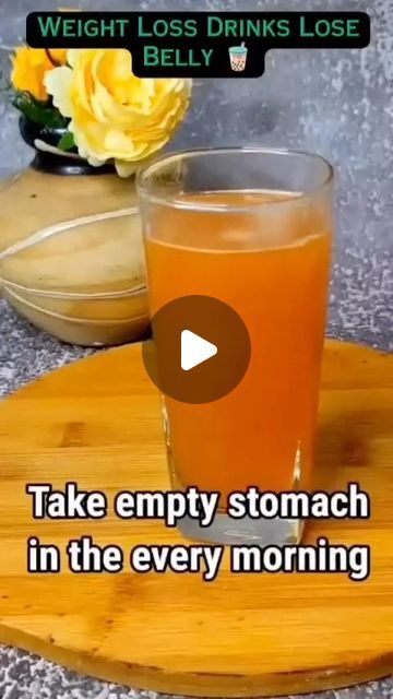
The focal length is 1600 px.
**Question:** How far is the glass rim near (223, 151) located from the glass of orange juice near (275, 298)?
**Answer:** 0.08 m

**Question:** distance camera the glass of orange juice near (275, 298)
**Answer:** 0.54 m

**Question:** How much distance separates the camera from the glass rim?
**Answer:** 0.60 m

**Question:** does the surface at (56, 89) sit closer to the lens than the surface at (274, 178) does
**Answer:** no

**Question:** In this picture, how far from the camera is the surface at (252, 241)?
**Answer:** 0.54 m

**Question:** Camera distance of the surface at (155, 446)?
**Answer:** 0.63 m

